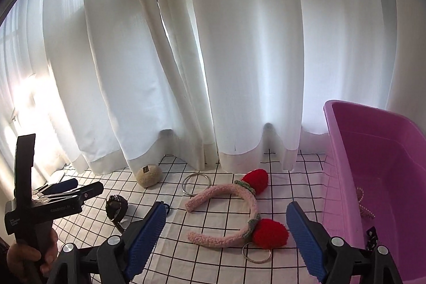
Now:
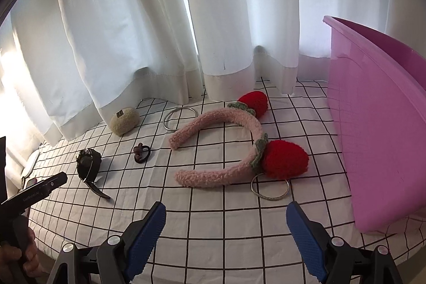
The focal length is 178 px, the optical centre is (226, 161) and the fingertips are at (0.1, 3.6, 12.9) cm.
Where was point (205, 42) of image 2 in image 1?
[220, 128]
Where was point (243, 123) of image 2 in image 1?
[245, 199]
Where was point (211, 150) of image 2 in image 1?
[217, 217]
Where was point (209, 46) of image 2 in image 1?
[223, 131]
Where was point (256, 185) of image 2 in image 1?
[246, 250]
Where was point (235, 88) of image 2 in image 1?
[243, 165]
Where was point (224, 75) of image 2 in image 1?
[235, 155]
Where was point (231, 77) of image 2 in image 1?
[240, 156]
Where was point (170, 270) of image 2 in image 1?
out of view
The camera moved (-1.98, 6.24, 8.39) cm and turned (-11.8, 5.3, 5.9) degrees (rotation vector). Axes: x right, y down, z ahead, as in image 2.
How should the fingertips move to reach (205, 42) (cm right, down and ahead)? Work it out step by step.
In image 1: (220, 128)
Lens distortion: too large to triangulate
Estimated depth ≈ 24.9 cm
Right of the camera ≈ -3.4 cm
Down from the camera ≈ -20.0 cm
Offset = (right, down, depth) − fingertips = (-3.4, -20.0, 24.9) − (0.1, 3.6, 12.9) = (-3.5, -23.6, 12.0) cm
Is that point where the fingertips would close? no
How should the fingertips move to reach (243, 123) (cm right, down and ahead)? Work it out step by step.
In image 1: (245, 199)
Lens distortion: small
Corrected for the turn = (245, 199) rotated by (11.8, -5.3, -5.9) degrees = (230, 160)
Shift in y = 160 − 123 = 37 px
Pixels from centre = 160 − 161 = -1 px
Depth = (focal length × move down − pixels from centre × move ahead) / shift = (178 × 6.24 − (-1) × 8.39) / 37 = (1110.72 − (-8.39)) / 37 = 1119.11 / 37 = 30.2 cm
Right of the camera ≈ 3.1 cm
Down from the camera ≈ -6.6 cm
Offset = (right, down, depth) − fingertips = (3.1, -6.6, 30.2) − (0.1, 3.6, 12.9) = (3.0, -10.2, 17.3) cm
Is that point where the fingertips would close? no
